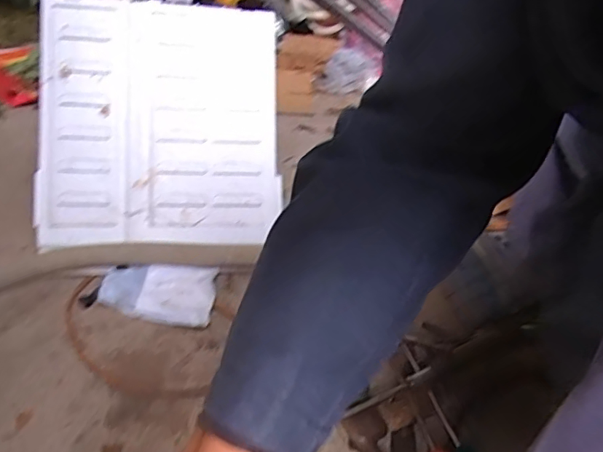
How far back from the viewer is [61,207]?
71.3 centimetres

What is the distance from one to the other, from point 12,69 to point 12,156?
464mm

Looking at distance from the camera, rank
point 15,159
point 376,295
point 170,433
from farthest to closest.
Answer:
point 15,159
point 170,433
point 376,295

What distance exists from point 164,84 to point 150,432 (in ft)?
1.607

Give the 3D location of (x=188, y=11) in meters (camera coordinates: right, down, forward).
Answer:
(-0.173, -0.330, 0.768)

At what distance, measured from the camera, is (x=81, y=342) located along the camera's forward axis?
0.636 m

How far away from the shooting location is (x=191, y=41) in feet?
2.512

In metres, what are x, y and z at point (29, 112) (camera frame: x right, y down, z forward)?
(-0.660, -0.277, 1.181)

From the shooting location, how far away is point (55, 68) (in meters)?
0.713

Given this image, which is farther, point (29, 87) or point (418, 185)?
point (29, 87)

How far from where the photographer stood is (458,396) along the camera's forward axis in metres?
0.596

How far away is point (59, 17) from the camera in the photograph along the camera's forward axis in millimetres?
710

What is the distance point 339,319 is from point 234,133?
55.7 cm

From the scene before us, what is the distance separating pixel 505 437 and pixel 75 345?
1.719ft

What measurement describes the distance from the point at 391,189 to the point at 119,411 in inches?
17.09

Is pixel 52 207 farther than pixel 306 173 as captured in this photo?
Yes

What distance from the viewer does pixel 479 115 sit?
11.29 inches

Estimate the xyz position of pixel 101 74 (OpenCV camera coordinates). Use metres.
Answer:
(-0.298, -0.227, 0.736)

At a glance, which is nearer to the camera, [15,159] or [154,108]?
[154,108]

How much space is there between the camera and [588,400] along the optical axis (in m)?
0.224

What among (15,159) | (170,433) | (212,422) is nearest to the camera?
(212,422)

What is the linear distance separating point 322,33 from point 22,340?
1.288 m

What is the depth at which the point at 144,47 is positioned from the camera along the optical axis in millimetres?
747
